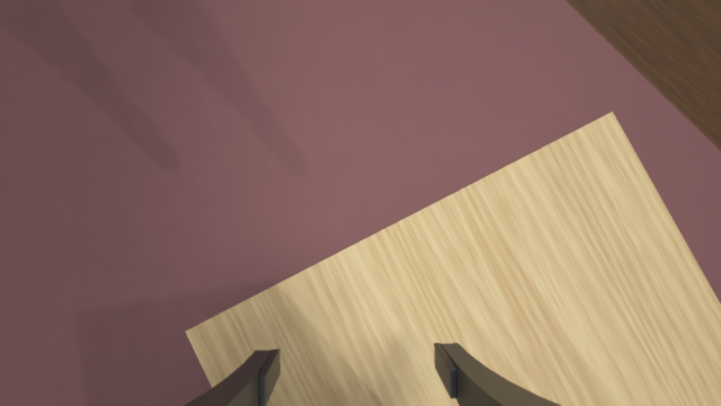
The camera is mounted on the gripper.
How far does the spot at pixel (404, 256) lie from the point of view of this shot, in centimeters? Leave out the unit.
18.4
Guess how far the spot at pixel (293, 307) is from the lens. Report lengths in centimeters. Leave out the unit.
18.6
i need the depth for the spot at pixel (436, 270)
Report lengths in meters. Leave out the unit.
0.183
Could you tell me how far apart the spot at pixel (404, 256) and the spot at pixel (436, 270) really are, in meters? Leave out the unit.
0.017
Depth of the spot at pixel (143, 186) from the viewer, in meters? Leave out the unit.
0.191
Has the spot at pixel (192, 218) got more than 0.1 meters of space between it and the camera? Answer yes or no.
yes
